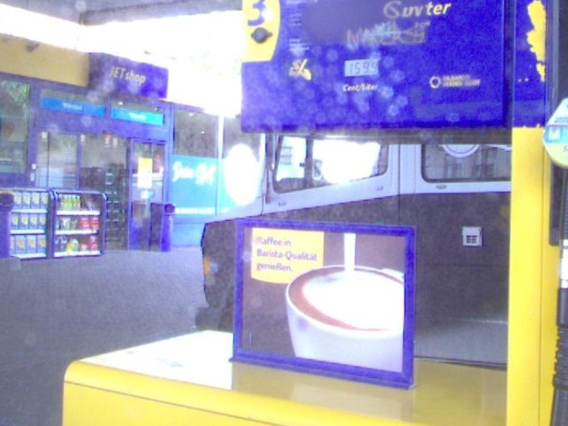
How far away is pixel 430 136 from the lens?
1.49 meters

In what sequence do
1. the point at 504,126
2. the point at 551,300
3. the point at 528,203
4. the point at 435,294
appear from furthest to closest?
1. the point at 435,294
2. the point at 551,300
3. the point at 528,203
4. the point at 504,126

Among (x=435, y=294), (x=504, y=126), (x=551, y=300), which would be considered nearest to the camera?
(x=504, y=126)

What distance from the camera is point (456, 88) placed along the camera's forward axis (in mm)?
1239

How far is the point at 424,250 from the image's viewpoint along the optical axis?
560cm

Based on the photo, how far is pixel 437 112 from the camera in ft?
4.10

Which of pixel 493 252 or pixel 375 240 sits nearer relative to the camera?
pixel 493 252

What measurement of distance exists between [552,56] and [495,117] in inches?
9.1

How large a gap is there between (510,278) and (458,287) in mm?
323

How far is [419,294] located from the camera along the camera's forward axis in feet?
18.5

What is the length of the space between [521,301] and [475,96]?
13.3ft

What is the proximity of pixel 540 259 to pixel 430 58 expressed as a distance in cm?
419

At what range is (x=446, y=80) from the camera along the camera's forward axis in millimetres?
1254

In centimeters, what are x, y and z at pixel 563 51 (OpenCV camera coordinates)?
(46, -25, 140)

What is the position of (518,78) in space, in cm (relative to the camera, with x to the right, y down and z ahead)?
(33, -18, 119)

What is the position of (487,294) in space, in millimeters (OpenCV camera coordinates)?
(1281, 473, 5405)

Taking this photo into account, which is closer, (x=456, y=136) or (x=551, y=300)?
(x=456, y=136)

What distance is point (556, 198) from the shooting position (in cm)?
142

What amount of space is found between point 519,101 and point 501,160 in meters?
0.24

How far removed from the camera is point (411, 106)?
128 centimetres

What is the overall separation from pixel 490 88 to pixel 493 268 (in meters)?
4.30

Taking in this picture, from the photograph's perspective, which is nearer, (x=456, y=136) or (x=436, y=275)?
(x=456, y=136)

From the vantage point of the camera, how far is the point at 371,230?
579 centimetres
